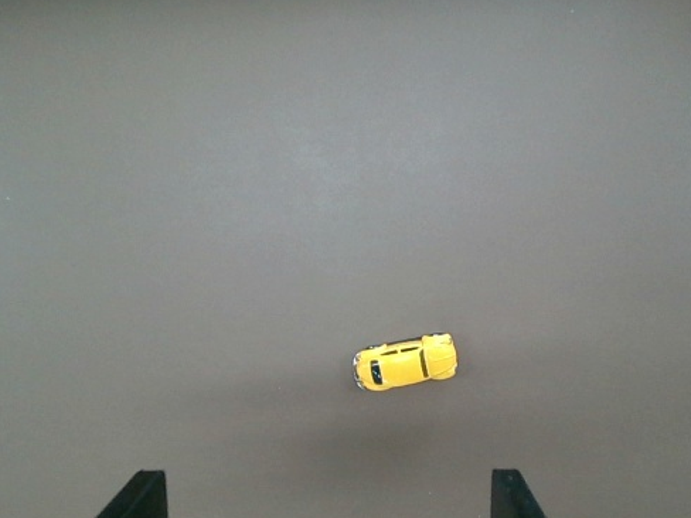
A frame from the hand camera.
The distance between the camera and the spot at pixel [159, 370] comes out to 59.8cm.
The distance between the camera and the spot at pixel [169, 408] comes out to 59.9cm.
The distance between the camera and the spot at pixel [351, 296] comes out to 59.3cm.
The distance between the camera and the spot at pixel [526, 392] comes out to 59.2cm.
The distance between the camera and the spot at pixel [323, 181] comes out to 59.0cm.
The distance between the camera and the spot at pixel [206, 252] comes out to 59.4cm.
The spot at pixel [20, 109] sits 59.4cm from the camera.
